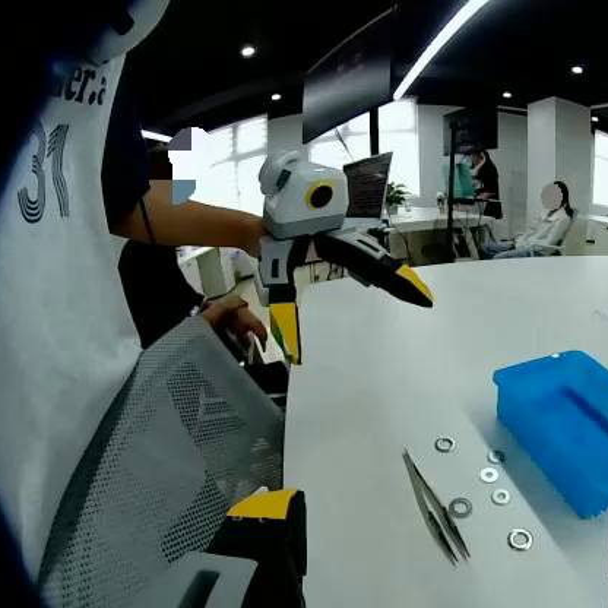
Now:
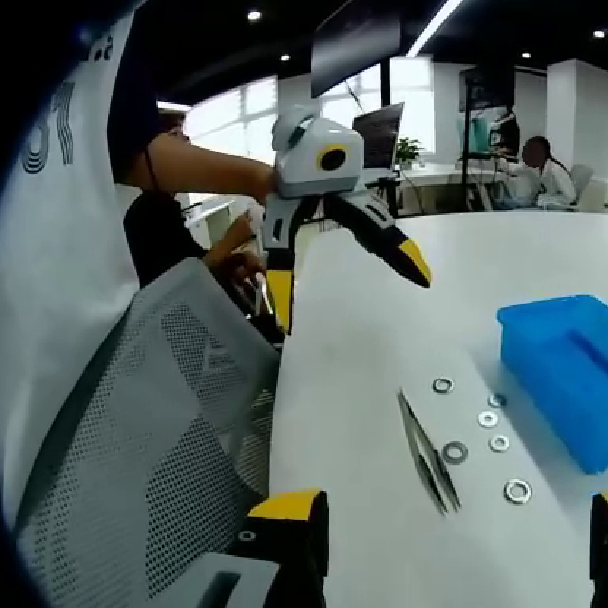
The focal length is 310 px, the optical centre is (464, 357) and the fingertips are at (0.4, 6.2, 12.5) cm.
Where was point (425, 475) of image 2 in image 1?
[435, 530]
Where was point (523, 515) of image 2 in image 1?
[527, 560]
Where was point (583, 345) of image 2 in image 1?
[574, 399]
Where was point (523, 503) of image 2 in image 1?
[526, 549]
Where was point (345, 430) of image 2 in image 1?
[354, 486]
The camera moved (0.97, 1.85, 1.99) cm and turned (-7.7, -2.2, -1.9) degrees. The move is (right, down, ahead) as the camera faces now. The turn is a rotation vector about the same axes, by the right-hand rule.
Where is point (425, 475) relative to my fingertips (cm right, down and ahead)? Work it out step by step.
Match in image 1: (435, 530)
Lens distortion: too large to triangulate
Depth ≈ 21.0 cm
Right of the camera ≈ -2.8 cm
Down from the camera ≈ 8.5 cm
Offset = (right, down, depth) − fingertips = (-2.8, 8.5, 21.0) − (0.4, 6.2, 12.5) = (-3.2, 2.3, 8.5) cm
Would the fingertips close on that exact spot? no
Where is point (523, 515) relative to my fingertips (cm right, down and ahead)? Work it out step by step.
Match in image 1: (527, 560)
Lens distortion: too large to triangulate
Depth ≈ 18.5 cm
Right of the camera ≈ 3.9 cm
Down from the camera ≈ 10.5 cm
Offset = (right, down, depth) − fingertips = (3.9, 10.5, 18.5) − (0.4, 6.2, 12.5) = (3.5, 4.3, 6.0) cm
Would the fingertips close on that exact spot? no
